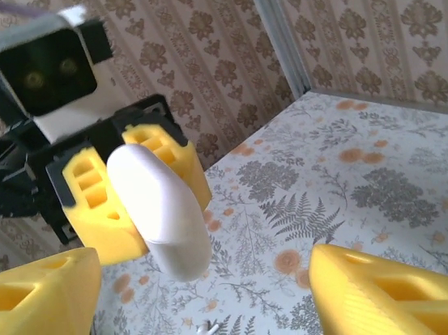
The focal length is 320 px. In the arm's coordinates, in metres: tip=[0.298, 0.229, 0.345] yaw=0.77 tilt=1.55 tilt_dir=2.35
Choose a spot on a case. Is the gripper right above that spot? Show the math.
Case: at (162, 214)
Where the gripper would land: below the picture
Gap right in the picture ≈ -0.010 m
Gap up in the picture ≈ 0.017 m
Picture right, in the arm's axes = (cos(yaw), sin(yaw)) = (cos(0.77), sin(0.77)) = (0.718, 0.696)
Picture up, in the arm's axes = (-sin(yaw), cos(yaw)) = (-0.696, 0.718)
Move = gap right × picture right + gap up × picture up = -0.010 × (0.718, 0.696) + 0.017 × (-0.696, 0.718) = (-0.019, 0.005) m
New position = tip + move = (0.298, 0.229) + (-0.019, 0.005) = (0.279, 0.234) m
Distance to move = √((-0.019)² + 0.005²) = 0.01965 m
Lined up (within 0.02 m)? 0.01965 < 0.02, so yes
